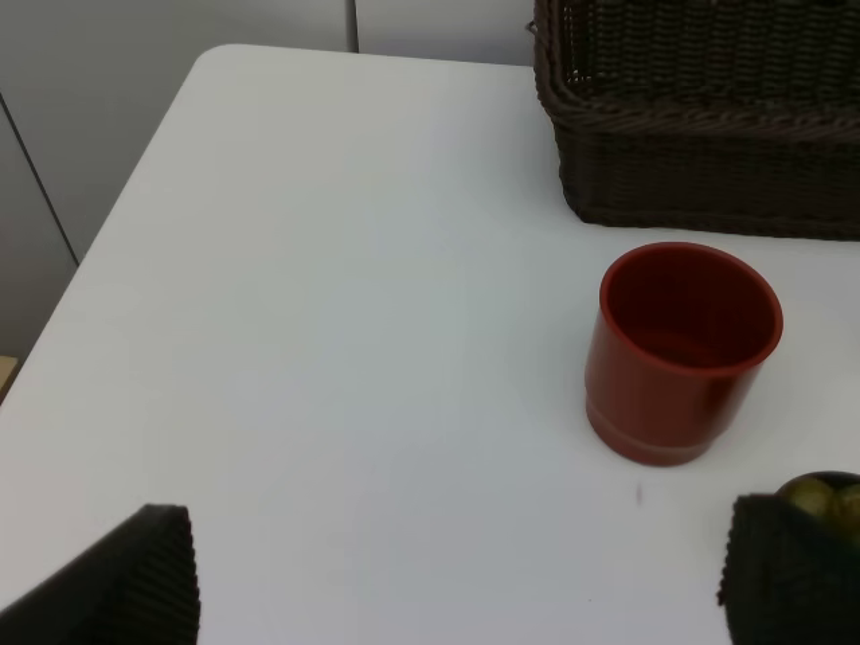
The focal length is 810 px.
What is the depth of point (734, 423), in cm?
42.7
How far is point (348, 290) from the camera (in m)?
0.479
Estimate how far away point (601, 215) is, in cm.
51.2
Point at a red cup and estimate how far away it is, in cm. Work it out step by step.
Pixel: (688, 328)
Edge pixels: (609, 445), (725, 253)
Span in pixels = √((725 - 609)² + (445 - 253)²) = 224 px
Physical span ≈ 10.9 cm
Distance = focal length · physical span / span in pixels = 810 · 10.9 / 224 = 39.4 cm
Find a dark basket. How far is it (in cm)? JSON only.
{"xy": [706, 114], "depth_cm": 43.5}
